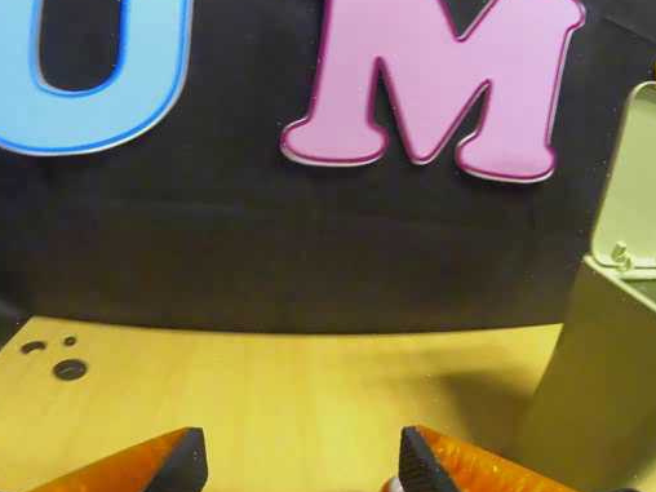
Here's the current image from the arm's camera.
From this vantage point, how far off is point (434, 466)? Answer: Somewhere near 4.4 inches.
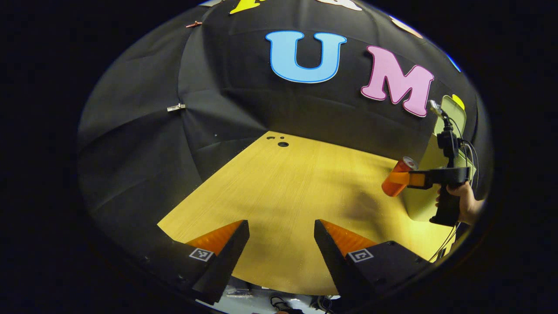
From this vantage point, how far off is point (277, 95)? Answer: Somewhere near 23.2 inches.
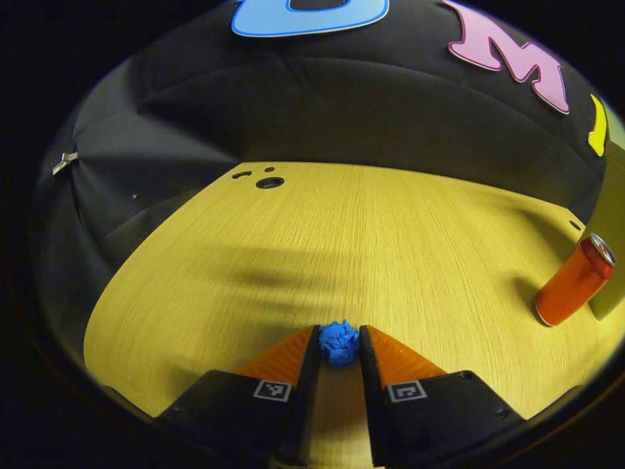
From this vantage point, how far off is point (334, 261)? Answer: Somewhere near 7.8 inches.
